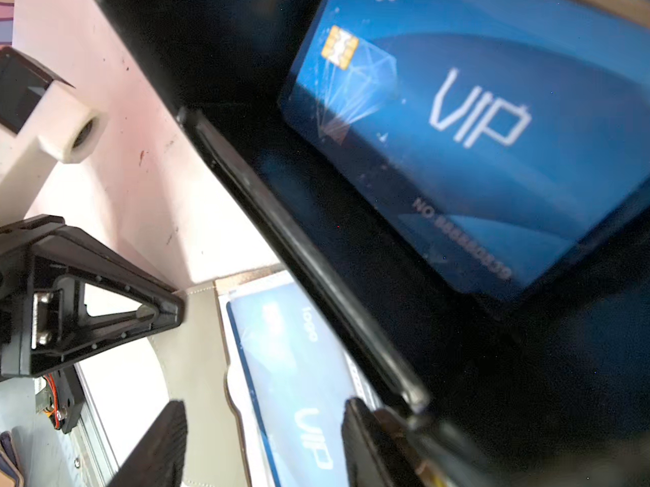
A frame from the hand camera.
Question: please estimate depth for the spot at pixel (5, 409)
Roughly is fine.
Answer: 0.54 m.

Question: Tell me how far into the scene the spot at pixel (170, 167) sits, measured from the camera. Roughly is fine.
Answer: 0.18 m.

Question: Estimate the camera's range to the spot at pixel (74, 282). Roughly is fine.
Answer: 0.17 m.

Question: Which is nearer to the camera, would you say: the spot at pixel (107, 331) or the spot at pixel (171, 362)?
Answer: The spot at pixel (107, 331).

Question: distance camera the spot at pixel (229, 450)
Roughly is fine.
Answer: 0.18 m.

